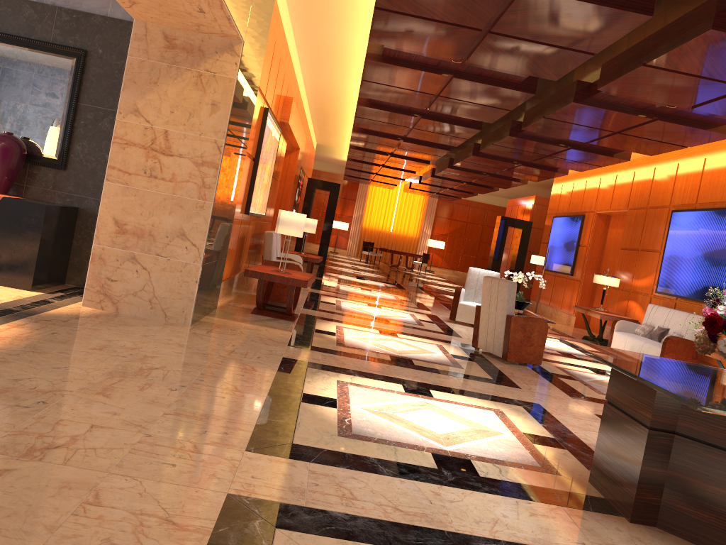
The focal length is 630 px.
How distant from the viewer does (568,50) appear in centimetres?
604

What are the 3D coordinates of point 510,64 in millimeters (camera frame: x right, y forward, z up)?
(1594, 6806, 1982)

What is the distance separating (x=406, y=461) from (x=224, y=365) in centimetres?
185

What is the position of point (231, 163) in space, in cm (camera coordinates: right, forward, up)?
(-135, 646, 86)

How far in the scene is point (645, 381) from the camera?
3047 mm

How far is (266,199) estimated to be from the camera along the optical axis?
10094 millimetres

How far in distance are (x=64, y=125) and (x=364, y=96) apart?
4.54 m

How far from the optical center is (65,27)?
6.86 metres

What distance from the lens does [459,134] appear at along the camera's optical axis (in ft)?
37.6

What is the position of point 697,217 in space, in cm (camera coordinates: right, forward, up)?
(533, 999, 47)

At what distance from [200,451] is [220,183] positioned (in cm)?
348

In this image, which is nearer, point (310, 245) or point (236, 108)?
point (236, 108)

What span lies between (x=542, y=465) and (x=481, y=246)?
27.2 metres

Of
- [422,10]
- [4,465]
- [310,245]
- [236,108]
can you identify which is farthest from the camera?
[310,245]

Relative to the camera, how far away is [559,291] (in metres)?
15.3

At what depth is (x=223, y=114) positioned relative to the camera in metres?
5.93

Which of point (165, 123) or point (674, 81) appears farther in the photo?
point (674, 81)

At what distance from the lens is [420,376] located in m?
5.73

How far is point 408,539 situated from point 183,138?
14.6 ft

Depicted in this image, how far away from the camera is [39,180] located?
6.90 meters

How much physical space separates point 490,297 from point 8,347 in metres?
5.23

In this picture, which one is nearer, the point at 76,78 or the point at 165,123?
the point at 165,123

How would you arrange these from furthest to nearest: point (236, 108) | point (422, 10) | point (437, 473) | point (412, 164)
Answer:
point (412, 164) → point (236, 108) → point (422, 10) → point (437, 473)
